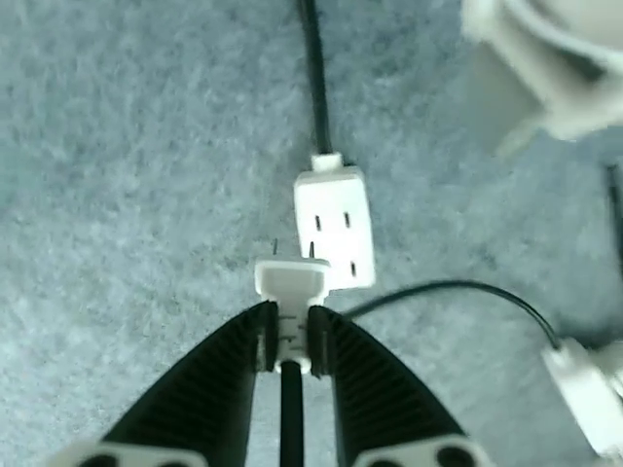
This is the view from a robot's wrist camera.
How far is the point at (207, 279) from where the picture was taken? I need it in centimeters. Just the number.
21.2

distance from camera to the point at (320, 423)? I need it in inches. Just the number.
9.8

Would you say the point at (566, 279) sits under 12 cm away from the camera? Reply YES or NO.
NO.

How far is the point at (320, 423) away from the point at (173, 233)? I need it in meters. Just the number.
0.135

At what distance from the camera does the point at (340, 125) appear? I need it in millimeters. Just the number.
178

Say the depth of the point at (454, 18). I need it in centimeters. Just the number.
16.0

